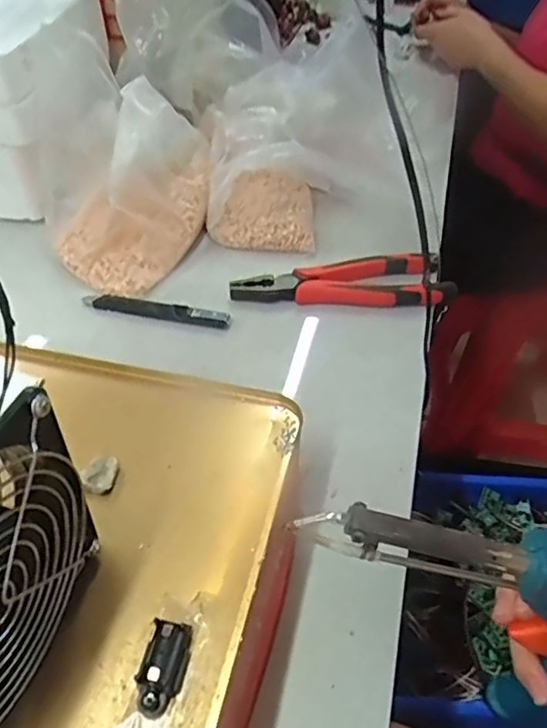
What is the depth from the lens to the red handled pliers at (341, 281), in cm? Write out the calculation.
Edges: (228, 284), (453, 284)
Real size across the view ≈ 20.5 cm
Size in the image = 453 − 228 = 225 px
Focal length ≈ 580 px
Depth = focal length × real size / size in the image = 580 × 20.5 / 225 = 52.8 cm
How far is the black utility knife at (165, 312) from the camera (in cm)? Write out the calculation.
Edges: (82, 299), (231, 321)
Real size across the view ≈ 13.2 cm
Size in the image = √((231 − 82)² + (321 − 299)²) = 151 px
Depth = focal length × real size / size in the image = 580 × 13.2 / 151 = 50.7 cm
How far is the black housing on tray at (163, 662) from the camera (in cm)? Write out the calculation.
Edges: (177, 622), (146, 718)
Real size across the view ≈ 4.3 cm
Size in the image = √((177 − 146)² + (718 − 622)²) = 101 px
Depth = focal length × real size / size in the image = 580 × 4.3 / 101 = 24.7 cm
